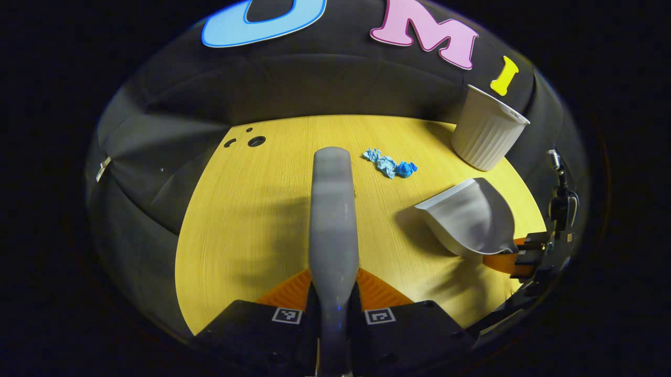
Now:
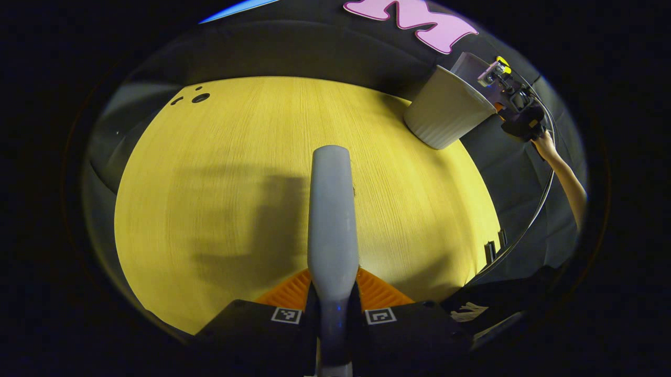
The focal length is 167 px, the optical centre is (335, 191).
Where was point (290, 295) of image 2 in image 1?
on the gripper
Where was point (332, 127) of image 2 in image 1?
hidden
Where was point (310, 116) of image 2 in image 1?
hidden
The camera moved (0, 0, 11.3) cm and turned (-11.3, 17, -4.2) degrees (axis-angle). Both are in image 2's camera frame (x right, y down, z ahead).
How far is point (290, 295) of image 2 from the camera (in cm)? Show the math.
Same point in image 1: it moves with the camera, so can't triangulate
Estimated depth ≈ 8.4 cm
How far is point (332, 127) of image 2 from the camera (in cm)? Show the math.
Same point in image 1: hidden, so can't triangulate
Estimated depth ≈ 32.4 cm
